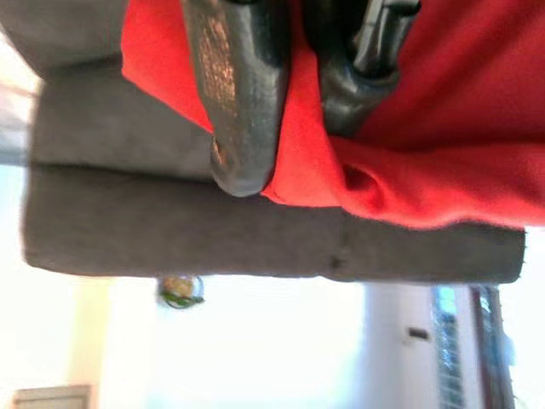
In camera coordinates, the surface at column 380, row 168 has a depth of 2.6 inches.
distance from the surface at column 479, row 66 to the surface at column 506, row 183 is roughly 1.2 inches
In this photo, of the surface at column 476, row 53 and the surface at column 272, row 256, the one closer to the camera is the surface at column 476, row 53.
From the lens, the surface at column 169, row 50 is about 3.0 inches away.
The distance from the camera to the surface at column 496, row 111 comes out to 3.3 inches.
